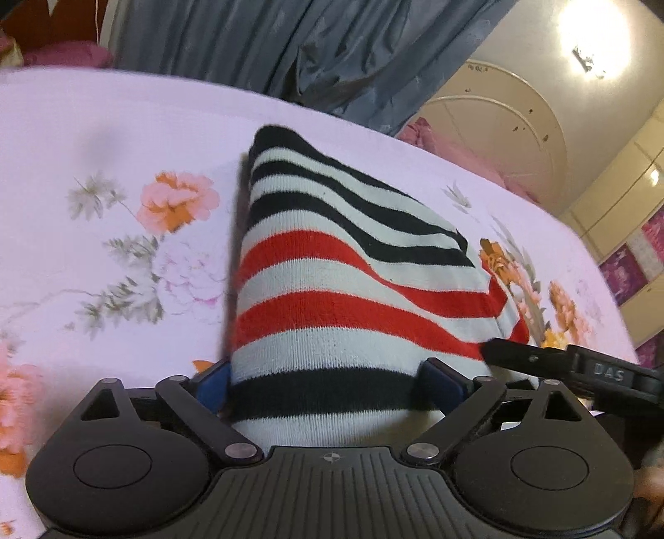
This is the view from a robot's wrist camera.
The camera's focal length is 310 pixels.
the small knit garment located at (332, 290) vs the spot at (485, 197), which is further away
The spot at (485, 197).

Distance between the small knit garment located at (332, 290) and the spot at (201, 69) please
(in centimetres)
Roughly 137.9 cm.

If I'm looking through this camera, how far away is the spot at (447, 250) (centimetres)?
Roughly 22.9 cm.

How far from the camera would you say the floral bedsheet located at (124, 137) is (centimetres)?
Roughly 19.5 cm.

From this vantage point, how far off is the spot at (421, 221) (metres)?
Roughly 0.241 m.

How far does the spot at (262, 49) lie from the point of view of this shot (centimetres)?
Roughly 98.1 cm.

